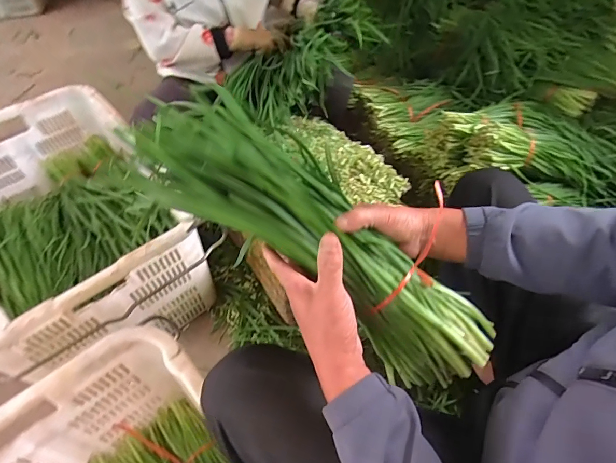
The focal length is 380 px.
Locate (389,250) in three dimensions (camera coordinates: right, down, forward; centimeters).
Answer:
(9.4, 2.2, 43.6)

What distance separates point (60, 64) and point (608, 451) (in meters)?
2.205

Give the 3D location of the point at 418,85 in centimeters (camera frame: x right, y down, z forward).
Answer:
(36.4, -48.0, 124.6)

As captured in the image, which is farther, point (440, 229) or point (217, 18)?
point (217, 18)

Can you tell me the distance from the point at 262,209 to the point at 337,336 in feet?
0.510

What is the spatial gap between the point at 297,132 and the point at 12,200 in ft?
2.702

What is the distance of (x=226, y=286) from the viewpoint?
0.999 meters

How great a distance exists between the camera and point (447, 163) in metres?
0.933

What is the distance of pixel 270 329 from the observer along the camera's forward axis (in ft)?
3.055

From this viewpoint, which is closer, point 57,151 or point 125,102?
point 57,151

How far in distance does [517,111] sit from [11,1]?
2.418 metres

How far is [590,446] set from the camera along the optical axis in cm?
23.6

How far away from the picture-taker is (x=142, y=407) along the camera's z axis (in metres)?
0.724

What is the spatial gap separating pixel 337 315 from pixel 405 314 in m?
0.100

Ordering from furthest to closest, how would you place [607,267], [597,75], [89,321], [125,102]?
1. [125,102]
2. [597,75]
3. [89,321]
4. [607,267]

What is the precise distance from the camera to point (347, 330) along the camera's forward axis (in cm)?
36.3

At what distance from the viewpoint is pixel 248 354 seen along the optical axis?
1.485 feet

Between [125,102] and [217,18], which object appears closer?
[217,18]

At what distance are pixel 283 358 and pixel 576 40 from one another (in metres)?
1.161

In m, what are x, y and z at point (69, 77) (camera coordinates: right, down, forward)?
(-1.035, -0.669, 1.637)

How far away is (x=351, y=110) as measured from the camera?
4.322 feet

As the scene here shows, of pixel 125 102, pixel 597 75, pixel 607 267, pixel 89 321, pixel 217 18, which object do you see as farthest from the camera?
pixel 125 102

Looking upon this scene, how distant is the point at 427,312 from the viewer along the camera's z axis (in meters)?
0.408
